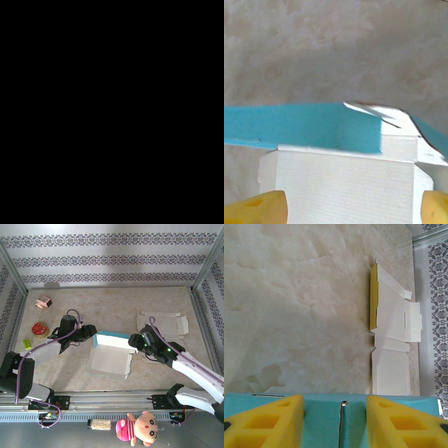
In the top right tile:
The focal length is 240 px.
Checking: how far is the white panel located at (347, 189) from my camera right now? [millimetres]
271 mm from the camera.
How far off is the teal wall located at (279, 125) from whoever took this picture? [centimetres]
15.4 cm.
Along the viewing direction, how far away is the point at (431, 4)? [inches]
It's roughly 9.5 in from the lens.
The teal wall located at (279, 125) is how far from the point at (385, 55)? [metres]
0.158 m
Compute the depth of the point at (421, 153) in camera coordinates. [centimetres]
Close to 23.0 cm.
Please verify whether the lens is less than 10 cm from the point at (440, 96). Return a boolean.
false
